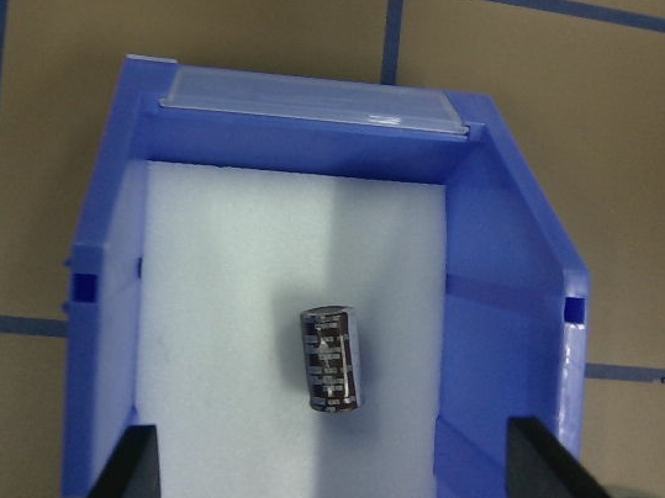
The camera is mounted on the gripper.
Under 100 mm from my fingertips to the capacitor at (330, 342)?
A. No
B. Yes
A.

